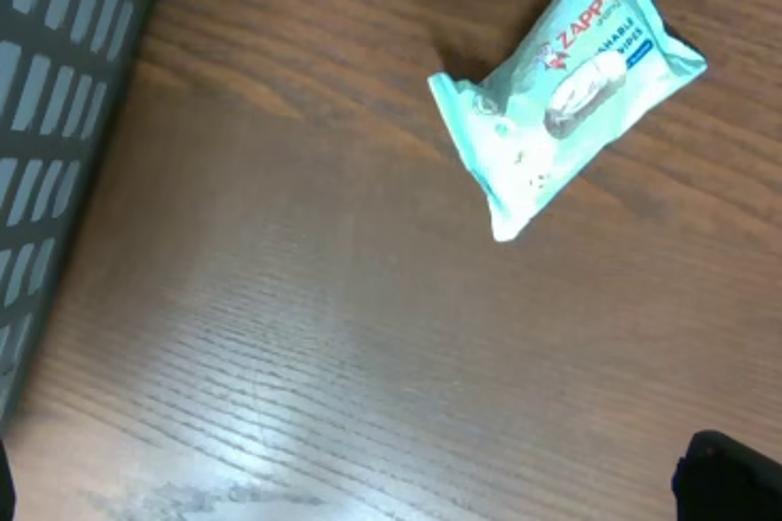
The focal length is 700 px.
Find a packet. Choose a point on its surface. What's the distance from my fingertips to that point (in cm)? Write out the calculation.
Where the fingertips would meet: at (331, 474), depth ≈ 9.5 cm
Packet: at (599, 65), depth ≈ 29.7 cm
Forward = object depth - fingertip depth = 29.7 - 9.5 = 20.2 cm
Right of the fingertips ≈ 11.3 cm
Down from the fingertips ≈ -10.4 cm
Distance = √(forward² + right² + down²) = √(20.2² + 11.3² + (-10.4)²) = 25.4 cm
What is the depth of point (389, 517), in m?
0.350
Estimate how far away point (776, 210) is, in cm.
33.1
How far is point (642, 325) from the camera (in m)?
0.337
